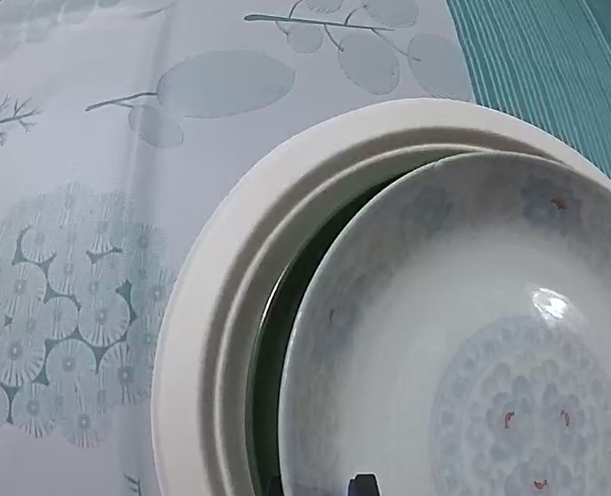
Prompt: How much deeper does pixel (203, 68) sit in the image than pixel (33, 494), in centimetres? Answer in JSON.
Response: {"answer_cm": 7}

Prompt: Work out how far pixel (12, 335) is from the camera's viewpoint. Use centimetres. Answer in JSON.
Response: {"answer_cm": 14}

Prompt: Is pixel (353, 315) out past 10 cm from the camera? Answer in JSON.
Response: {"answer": true}

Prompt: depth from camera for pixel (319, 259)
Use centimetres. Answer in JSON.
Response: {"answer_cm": 15}

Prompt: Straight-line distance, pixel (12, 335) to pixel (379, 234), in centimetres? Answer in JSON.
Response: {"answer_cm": 12}

